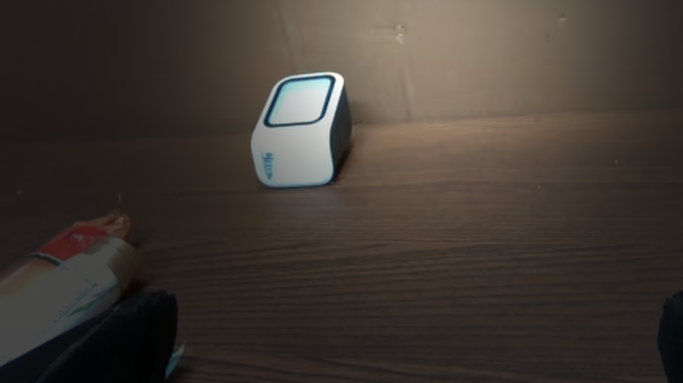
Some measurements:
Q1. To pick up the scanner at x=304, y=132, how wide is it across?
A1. Roughly 10.6 cm.

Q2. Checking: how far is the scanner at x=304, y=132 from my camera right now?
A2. Roughly 52.5 cm.

